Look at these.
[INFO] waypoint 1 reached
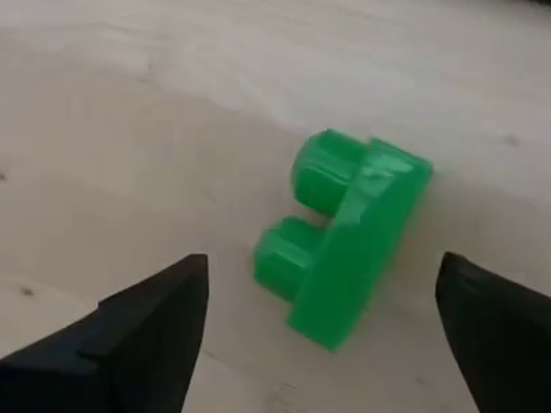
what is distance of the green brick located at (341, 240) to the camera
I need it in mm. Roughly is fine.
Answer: 136 millimetres
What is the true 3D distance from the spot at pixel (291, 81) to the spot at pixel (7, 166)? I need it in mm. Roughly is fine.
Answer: 134 millimetres
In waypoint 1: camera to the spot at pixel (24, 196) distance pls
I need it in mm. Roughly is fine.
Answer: 198 millimetres
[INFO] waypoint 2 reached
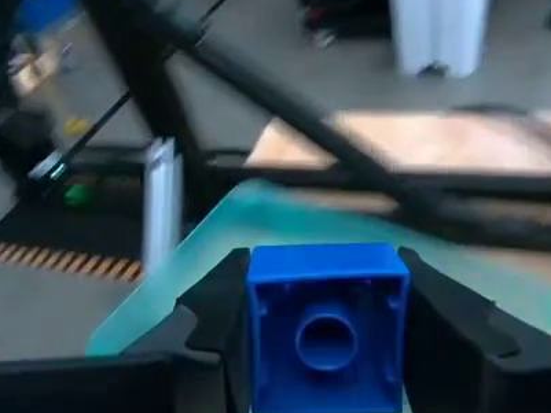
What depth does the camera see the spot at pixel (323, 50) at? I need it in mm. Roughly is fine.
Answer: 2326 millimetres
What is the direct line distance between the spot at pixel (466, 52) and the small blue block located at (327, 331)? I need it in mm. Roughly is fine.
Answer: 2067 millimetres
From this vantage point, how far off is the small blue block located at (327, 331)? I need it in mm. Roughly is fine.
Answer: 87 millimetres
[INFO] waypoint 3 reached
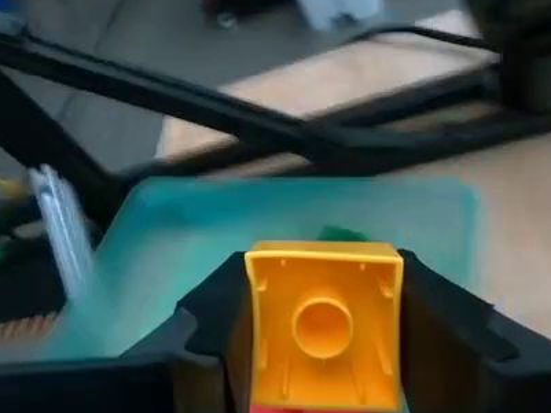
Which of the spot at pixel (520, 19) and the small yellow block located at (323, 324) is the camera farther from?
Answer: The spot at pixel (520, 19)
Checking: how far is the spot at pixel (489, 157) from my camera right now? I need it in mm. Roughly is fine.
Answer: 314 millimetres
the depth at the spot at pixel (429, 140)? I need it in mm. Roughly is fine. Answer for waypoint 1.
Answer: 155 millimetres
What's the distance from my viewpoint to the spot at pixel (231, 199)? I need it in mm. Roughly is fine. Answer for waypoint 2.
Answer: 380 millimetres
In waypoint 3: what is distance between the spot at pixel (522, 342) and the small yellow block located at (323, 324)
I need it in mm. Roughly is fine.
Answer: 40 millimetres
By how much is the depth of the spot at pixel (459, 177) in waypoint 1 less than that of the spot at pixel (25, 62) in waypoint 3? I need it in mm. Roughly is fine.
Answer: 115 millimetres
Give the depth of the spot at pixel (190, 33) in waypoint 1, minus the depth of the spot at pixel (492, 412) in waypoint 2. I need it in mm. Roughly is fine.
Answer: 112 millimetres
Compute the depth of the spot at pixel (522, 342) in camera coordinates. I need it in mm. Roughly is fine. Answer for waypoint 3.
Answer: 64 millimetres
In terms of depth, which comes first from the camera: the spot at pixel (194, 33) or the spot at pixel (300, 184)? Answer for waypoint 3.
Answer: The spot at pixel (300, 184)
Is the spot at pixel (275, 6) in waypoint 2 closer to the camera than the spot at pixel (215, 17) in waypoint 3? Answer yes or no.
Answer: No
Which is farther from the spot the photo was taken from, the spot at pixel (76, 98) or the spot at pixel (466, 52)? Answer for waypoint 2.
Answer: The spot at pixel (76, 98)
